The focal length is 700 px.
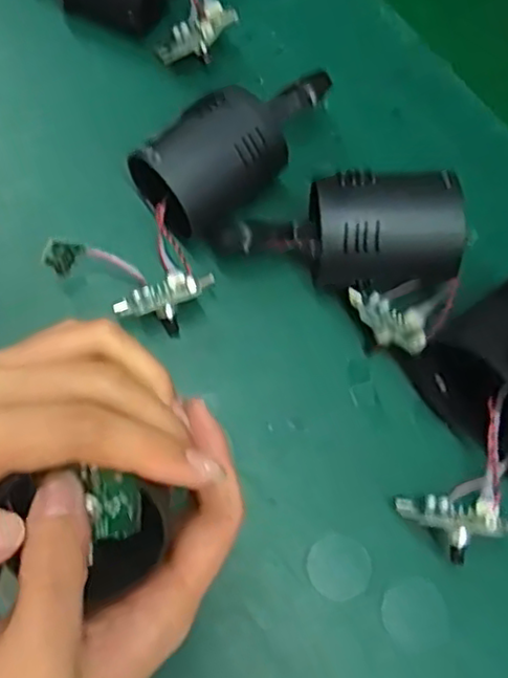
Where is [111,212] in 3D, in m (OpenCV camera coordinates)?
(-0.082, -0.072, 0.382)

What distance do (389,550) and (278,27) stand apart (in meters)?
0.30

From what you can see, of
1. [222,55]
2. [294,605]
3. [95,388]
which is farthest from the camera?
[222,55]

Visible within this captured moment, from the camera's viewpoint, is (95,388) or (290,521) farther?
(290,521)

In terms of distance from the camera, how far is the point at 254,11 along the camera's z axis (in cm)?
42.8

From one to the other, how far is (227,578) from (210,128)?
0.712 feet

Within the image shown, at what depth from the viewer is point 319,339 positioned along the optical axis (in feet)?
1.23

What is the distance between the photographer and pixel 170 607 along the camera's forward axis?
220mm

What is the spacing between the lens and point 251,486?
35.0cm

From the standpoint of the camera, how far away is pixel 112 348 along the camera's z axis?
0.22 m

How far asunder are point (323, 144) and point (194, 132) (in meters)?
0.10

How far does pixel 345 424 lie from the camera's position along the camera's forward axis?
36.6 centimetres

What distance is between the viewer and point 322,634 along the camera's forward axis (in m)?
0.33

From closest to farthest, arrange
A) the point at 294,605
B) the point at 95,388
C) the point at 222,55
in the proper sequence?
the point at 95,388 → the point at 294,605 → the point at 222,55

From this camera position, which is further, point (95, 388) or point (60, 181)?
point (60, 181)

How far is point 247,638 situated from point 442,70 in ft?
1.08

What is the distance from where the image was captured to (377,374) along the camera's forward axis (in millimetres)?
373

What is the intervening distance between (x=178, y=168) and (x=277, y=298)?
0.09m

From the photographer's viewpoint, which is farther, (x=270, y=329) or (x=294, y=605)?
(x=270, y=329)

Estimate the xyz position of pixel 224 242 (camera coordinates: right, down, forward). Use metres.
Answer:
(-0.017, -0.049, 0.345)

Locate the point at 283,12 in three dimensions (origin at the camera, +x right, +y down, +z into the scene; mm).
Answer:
(15, -202, 426)

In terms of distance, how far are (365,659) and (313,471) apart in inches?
3.34

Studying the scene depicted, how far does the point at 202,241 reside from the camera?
365mm
